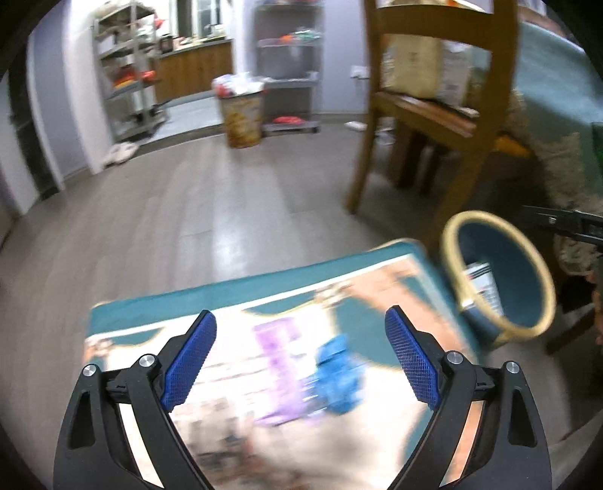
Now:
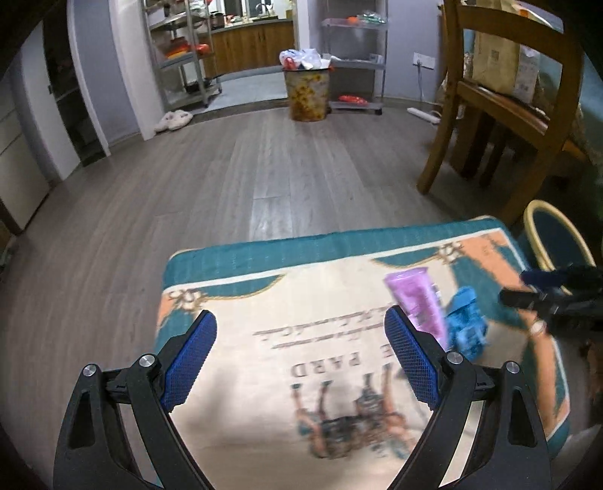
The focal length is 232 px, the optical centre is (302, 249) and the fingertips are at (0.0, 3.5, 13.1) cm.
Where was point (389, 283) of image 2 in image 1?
[255, 334]
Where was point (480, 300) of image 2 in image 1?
[360, 347]
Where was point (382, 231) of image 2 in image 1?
[258, 278]
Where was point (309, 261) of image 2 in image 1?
[183, 314]
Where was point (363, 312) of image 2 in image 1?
[229, 362]
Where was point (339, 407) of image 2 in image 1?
[208, 443]
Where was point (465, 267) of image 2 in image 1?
[349, 309]
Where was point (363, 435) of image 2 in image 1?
[234, 469]
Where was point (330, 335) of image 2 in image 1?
[201, 382]
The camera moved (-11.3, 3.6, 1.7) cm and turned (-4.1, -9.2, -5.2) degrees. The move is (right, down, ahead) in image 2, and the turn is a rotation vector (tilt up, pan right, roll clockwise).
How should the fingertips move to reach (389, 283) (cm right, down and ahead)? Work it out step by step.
Same point in image 1: (255, 334)
Lens distortion: too large to triangulate
Estimated depth ≈ 23.6 cm
Right of the camera ≈ 9.4 cm
Down from the camera ≈ 3.7 cm
From the fingertips = (right, down, depth) - fingertips = (9.4, 3.7, 23.6) - (0.0, 3.5, 13.1) = (9.4, 0.2, 10.5) cm
Is that point where the fingertips would close? no
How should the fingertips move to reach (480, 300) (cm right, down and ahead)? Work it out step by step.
Same point in image 1: (360, 347)
Lens distortion: too large to triangulate
Estimated depth ≈ 21.1 cm
Right of the camera ≈ 21.3 cm
Down from the camera ≈ 6.1 cm
From the fingertips = (right, down, depth) - fingertips = (21.3, 6.1, 21.1) - (0.0, 3.5, 13.1) = (21.3, 2.6, 8.0) cm
Is that point where the fingertips would close? no
